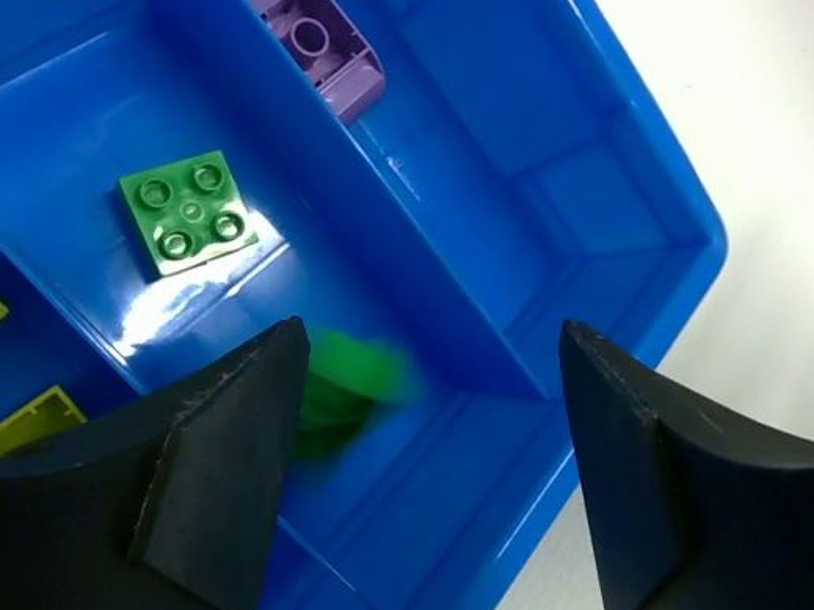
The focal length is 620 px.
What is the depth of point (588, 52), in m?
0.205
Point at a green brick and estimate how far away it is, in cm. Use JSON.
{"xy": [187, 206], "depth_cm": 18.6}
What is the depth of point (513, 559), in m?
0.163
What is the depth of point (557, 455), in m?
0.177
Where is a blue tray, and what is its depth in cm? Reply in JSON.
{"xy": [518, 193], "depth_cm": 27.7}
